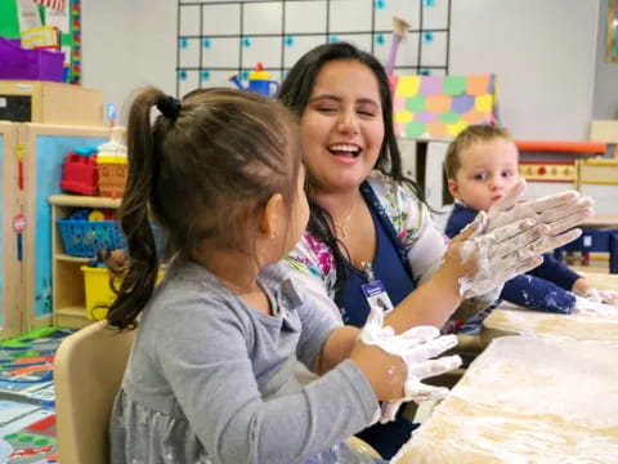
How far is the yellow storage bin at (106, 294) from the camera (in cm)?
310.9
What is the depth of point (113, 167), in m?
3.076
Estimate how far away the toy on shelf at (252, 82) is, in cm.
354.5
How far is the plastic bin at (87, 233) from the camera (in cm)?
311.1
